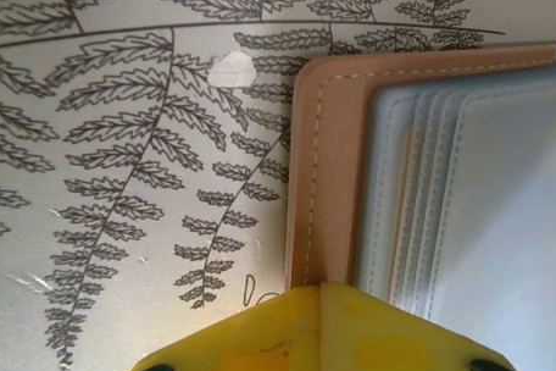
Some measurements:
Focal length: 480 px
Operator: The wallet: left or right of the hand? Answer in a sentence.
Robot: For alignment with the wallet, the direction of travel is right.
